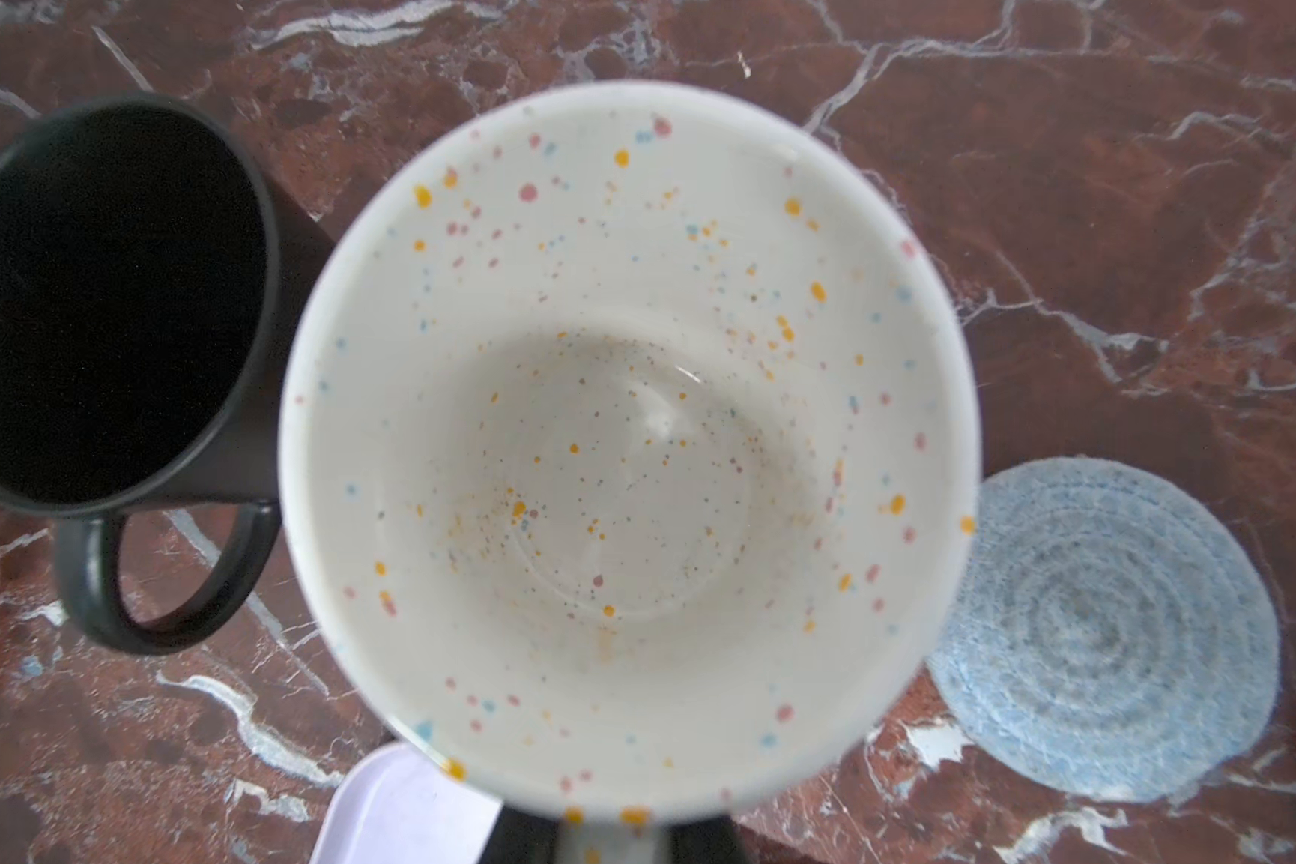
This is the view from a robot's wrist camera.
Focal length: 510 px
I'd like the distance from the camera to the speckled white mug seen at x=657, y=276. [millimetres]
99 millimetres

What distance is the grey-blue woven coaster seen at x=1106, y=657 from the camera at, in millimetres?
170 millimetres

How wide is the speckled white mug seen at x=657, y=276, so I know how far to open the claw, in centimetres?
9.0 centimetres

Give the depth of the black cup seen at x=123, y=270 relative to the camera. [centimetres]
14.6 centimetres

